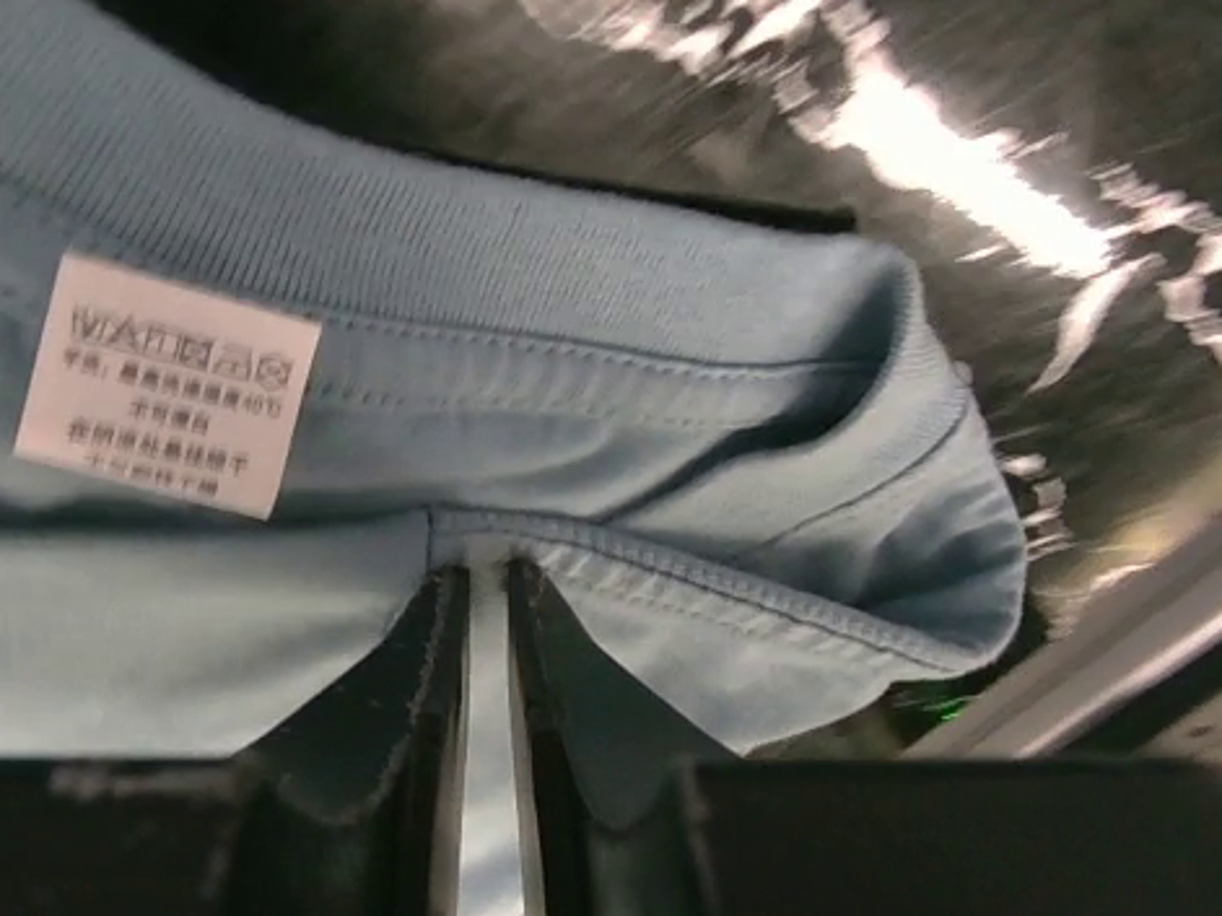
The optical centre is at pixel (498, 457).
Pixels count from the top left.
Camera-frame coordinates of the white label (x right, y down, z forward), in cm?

(-3.6, -0.8, 10.8)

